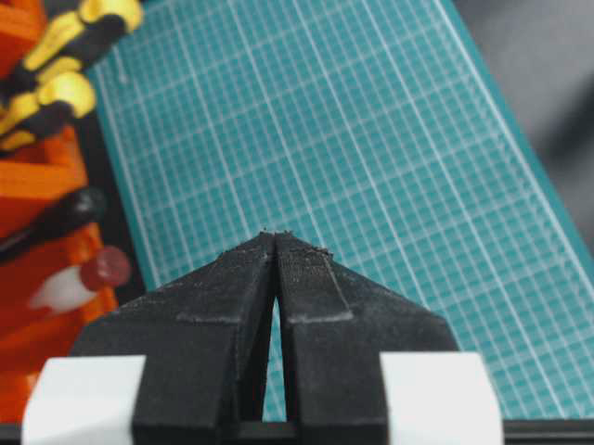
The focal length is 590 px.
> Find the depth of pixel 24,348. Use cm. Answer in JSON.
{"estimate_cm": 30.8}
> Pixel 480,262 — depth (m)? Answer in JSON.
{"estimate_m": 0.398}
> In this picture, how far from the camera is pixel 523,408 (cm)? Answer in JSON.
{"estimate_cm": 36.9}
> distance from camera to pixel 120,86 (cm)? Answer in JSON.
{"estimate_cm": 50.9}
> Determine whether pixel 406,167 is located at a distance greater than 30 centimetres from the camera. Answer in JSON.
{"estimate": true}
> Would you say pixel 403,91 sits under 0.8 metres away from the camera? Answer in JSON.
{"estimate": true}
